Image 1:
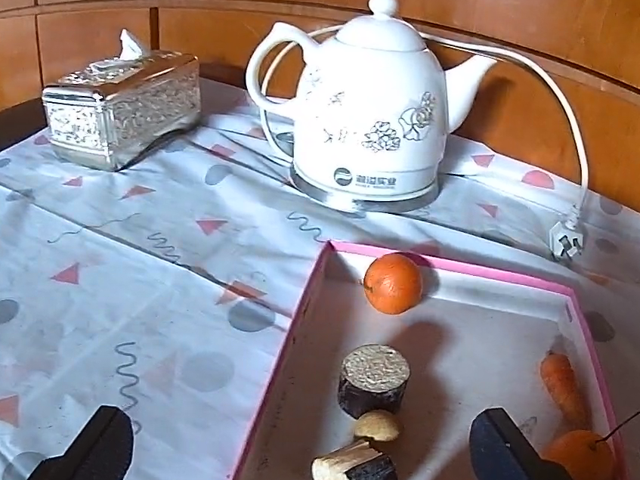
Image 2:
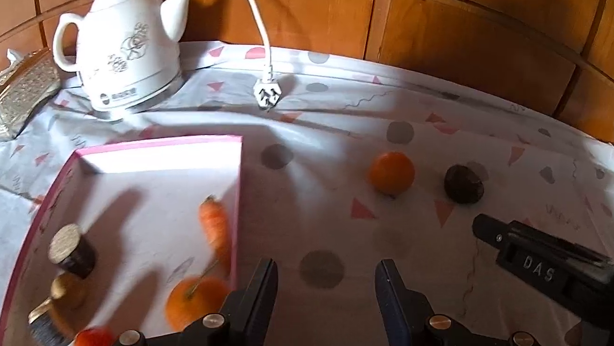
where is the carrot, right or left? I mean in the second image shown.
left
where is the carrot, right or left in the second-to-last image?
right
